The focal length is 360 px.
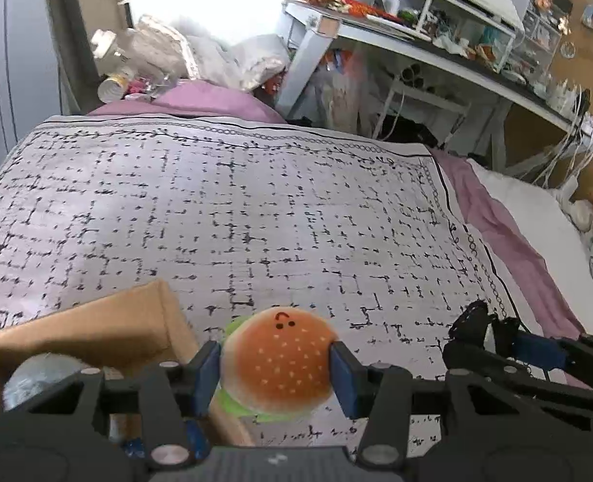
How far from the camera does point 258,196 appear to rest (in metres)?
0.495

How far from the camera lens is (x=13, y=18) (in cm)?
70.6

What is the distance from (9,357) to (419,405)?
0.263m

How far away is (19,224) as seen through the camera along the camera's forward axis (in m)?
0.348

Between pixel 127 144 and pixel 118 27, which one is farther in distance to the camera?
pixel 118 27

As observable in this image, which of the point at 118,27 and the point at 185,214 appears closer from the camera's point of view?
the point at 185,214

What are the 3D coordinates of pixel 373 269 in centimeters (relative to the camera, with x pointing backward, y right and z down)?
(-42.8, 9.3, 3.3)

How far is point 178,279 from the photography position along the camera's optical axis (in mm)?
363

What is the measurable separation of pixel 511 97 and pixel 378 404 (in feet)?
3.033

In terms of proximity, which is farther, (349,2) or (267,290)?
(349,2)

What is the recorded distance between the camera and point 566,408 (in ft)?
0.330

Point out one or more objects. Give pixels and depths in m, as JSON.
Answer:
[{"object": "open cardboard box", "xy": [87, 328], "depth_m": 0.220}, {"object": "purple sheet", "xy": [517, 250], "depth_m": 0.545}, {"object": "burger plush", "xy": [278, 366], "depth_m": 0.133}, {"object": "grey round plush", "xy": [38, 376], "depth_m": 0.178}]

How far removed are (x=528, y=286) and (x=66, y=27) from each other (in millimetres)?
989

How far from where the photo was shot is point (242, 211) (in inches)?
18.31

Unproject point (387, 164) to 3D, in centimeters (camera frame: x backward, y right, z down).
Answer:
(-64.0, 16.9, -14.2)

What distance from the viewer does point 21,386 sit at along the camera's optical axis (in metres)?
0.166

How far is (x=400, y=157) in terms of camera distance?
69.1 centimetres

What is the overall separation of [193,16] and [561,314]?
115.5cm
